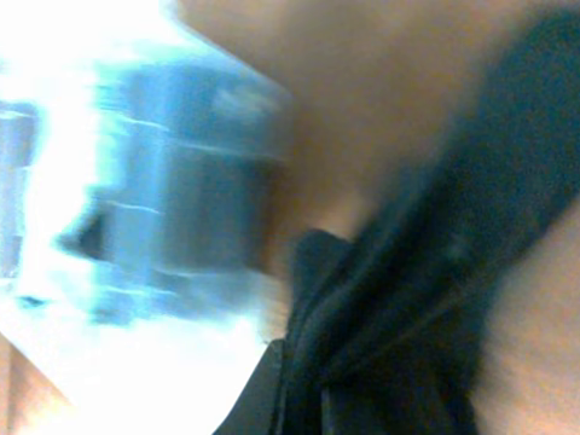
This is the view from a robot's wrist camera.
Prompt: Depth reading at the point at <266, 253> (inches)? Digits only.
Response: 13.5

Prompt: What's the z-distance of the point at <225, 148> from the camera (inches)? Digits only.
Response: 12.7

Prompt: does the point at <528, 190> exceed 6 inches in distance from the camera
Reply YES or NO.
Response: YES

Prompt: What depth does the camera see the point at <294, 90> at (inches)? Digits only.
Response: 13.0

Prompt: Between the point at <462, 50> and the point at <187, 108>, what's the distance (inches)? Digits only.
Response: 7.6

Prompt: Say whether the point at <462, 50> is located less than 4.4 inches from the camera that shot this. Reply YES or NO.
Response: NO

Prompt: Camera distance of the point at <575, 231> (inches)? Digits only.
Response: 7.8

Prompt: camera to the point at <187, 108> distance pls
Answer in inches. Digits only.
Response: 11.6

